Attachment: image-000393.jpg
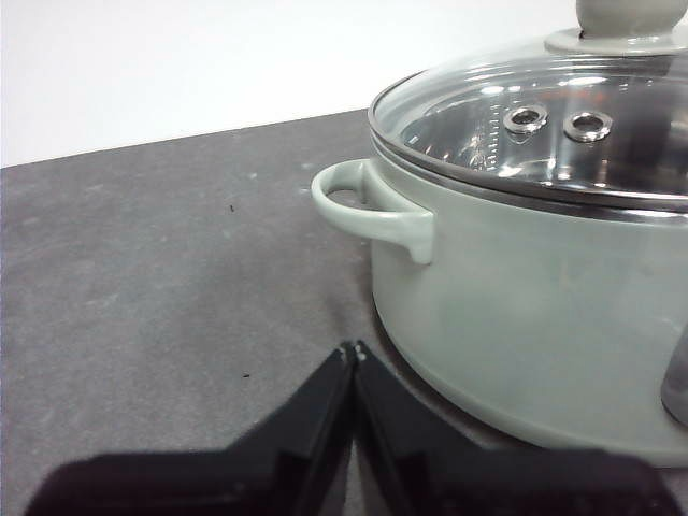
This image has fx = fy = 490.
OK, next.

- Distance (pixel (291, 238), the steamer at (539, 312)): 28.6 centimetres
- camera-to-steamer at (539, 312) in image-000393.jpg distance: 18.8 centimetres
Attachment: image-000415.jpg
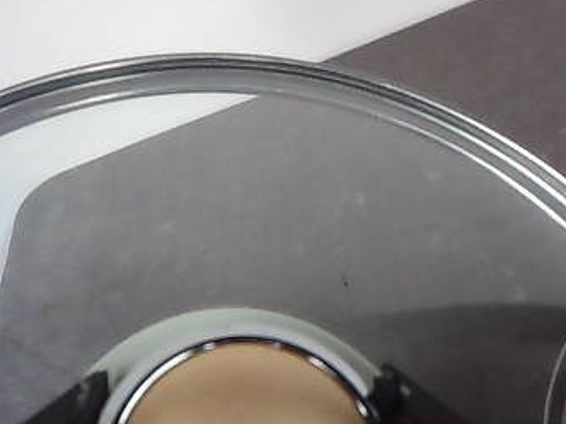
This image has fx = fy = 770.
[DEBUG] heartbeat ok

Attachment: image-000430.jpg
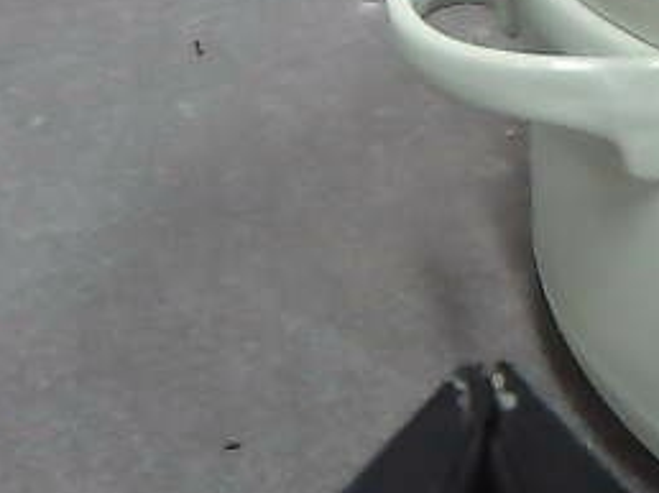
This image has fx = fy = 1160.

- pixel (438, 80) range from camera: 20.6 centimetres
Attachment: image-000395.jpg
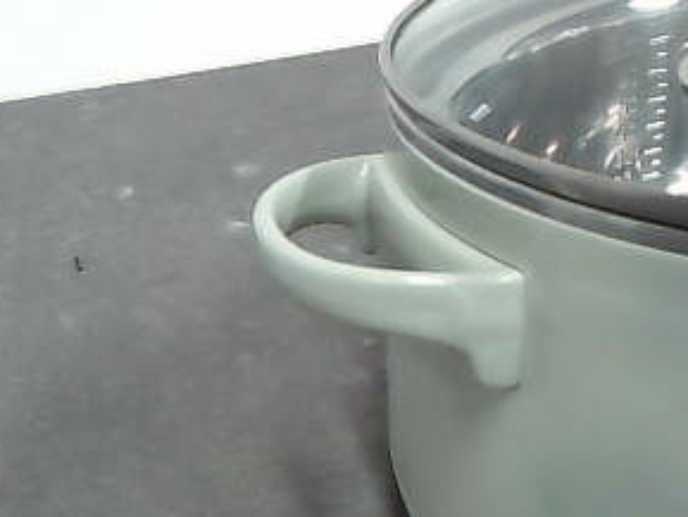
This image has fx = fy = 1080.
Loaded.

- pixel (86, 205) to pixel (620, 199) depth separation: 39.4 centimetres
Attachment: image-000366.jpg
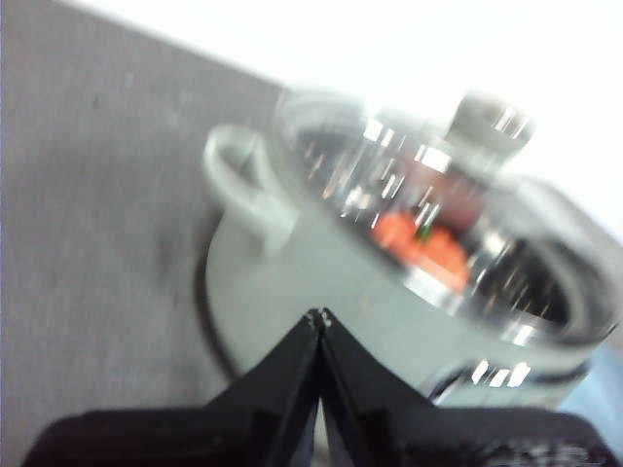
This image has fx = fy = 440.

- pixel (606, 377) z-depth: 47.0 centimetres
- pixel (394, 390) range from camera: 8.4 centimetres
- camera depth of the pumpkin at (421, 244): 32.0 centimetres
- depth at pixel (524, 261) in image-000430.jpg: 35.5 centimetres
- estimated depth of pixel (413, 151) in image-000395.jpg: 23.3 centimetres
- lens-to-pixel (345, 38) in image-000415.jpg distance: 79.1 centimetres
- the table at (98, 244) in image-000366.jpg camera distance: 31.3 centimetres
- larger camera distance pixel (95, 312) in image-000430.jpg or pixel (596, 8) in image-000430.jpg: Pixel (95, 312) in image-000430.jpg
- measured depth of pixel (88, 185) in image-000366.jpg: 35.6 centimetres
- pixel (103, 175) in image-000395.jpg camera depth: 61.2 centimetres
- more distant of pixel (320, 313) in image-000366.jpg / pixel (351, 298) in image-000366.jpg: Pixel (351, 298) in image-000366.jpg
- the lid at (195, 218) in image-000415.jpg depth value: 70.8 centimetres
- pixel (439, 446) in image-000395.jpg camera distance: 25.3 centimetres
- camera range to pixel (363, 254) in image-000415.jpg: 61.8 centimetres
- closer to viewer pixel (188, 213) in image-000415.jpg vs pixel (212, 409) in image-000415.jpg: Pixel (212, 409) in image-000415.jpg
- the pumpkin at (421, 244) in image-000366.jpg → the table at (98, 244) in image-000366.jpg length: 22.9 centimetres
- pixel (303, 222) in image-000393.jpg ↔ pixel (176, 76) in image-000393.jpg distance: 37.3 centimetres
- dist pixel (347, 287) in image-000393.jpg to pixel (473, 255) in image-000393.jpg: 18.7 centimetres
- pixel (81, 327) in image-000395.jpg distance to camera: 45.6 centimetres
